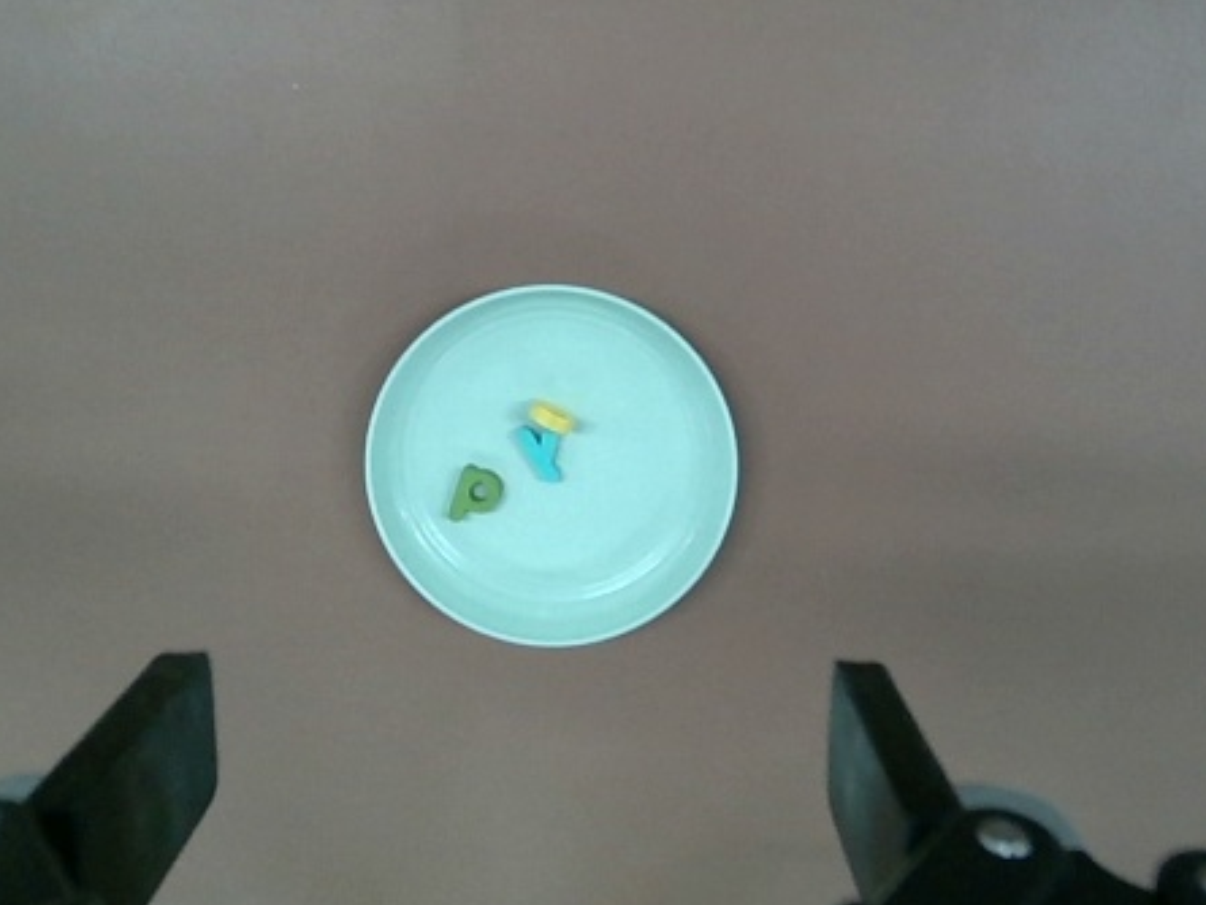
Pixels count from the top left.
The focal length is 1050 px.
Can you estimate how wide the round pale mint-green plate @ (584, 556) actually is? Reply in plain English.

19.7 cm or so.

